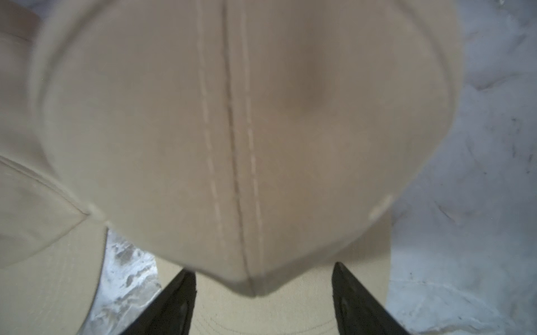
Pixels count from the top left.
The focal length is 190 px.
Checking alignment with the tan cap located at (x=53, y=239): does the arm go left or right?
left
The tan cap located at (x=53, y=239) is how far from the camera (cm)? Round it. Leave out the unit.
15
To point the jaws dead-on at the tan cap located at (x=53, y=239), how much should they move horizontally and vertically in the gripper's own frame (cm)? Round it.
left by 17, then down by 3
